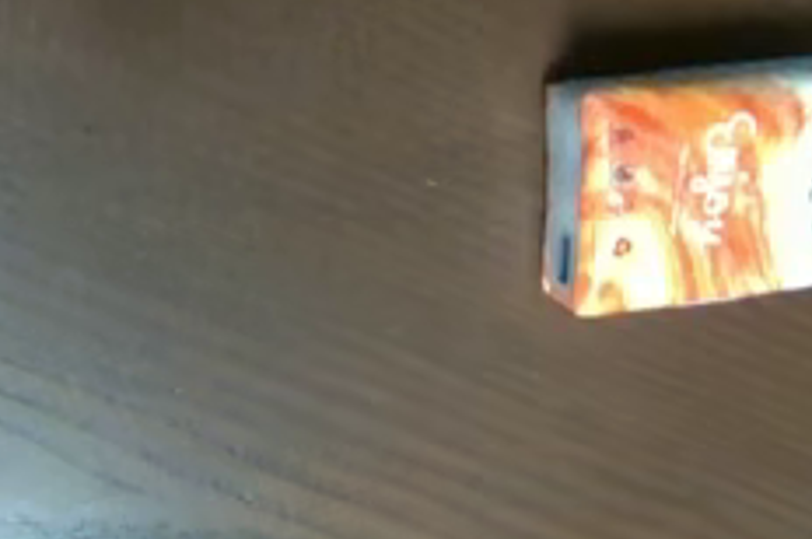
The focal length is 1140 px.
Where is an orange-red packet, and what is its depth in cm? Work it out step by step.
Position in the image: (715, 159)
Edges: (702, 73), (723, 299)
Apparent size = √((723 - 702)² + (299 - 73)²) = 227 px
Real size ≈ 5.3 cm
Distance from the camera = focal length × real size / apparent size = 1140 × 5.3 / 227 = 26.6 cm
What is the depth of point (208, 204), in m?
0.27
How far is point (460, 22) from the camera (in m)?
0.27
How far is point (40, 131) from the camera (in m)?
0.26
